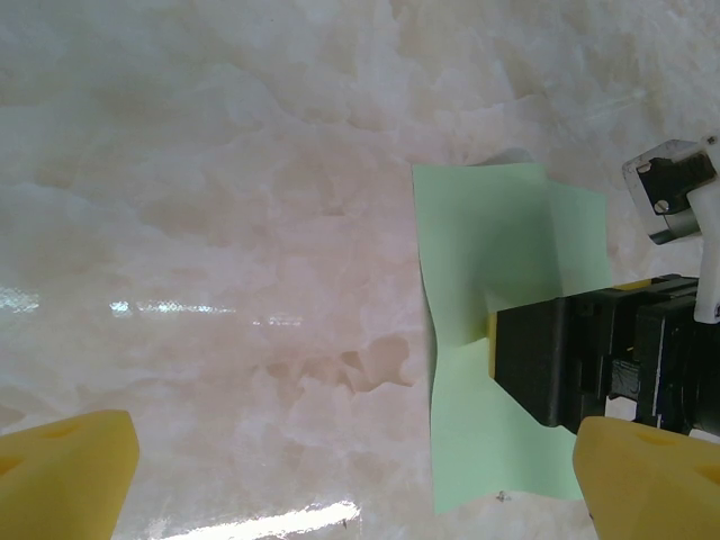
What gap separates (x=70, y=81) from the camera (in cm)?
15.3

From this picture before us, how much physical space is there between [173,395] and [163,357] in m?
0.016

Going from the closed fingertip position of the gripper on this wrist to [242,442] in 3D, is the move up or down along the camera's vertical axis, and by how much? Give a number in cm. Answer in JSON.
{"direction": "down", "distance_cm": 3.6}

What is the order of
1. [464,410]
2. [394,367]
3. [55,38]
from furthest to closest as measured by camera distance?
[464,410]
[394,367]
[55,38]

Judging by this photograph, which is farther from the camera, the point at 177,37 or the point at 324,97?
the point at 324,97

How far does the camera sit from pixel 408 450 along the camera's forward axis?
229 millimetres

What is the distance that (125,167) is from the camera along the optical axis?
0.530ft

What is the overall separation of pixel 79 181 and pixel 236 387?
3.83 inches

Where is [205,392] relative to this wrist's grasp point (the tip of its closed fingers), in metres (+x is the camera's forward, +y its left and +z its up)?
(0.083, 0.060, -0.013)

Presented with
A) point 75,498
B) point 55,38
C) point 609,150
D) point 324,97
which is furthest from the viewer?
point 609,150

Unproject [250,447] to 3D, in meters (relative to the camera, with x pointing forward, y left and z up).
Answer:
(0.186, 0.043, -0.073)

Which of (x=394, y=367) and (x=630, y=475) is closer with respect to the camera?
(x=630, y=475)

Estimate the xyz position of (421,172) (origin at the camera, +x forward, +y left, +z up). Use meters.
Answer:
(0.233, -0.036, 0.053)

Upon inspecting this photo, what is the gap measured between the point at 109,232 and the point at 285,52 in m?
0.106

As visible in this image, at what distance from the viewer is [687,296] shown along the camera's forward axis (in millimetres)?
169

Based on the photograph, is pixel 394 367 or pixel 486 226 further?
pixel 486 226

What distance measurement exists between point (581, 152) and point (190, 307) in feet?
0.909

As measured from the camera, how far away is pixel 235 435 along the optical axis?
7.21 inches

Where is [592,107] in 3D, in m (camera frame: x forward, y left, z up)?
(0.313, -0.171, 0.119)

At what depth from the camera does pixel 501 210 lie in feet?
0.868

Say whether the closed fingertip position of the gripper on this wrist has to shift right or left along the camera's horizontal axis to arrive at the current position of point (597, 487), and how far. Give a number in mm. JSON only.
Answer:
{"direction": "right", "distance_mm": 47}

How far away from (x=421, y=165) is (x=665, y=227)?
0.113m

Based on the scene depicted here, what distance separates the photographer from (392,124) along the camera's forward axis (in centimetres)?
22.3

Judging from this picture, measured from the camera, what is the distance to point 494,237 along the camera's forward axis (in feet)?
0.857

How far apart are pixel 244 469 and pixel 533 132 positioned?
0.833 feet

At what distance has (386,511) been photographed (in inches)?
8.76

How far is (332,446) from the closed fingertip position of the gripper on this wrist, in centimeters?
12.2
